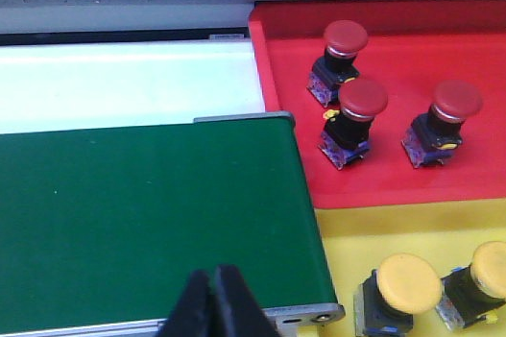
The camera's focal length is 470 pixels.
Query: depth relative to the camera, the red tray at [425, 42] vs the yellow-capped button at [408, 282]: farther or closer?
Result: farther
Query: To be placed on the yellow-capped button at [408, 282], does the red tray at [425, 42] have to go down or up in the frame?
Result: down
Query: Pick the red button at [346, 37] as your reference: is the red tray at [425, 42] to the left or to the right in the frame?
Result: right
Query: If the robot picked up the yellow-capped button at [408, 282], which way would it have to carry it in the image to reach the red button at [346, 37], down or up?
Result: up
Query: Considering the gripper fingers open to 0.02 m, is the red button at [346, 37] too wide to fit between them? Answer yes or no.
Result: yes
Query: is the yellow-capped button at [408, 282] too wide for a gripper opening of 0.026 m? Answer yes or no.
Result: yes
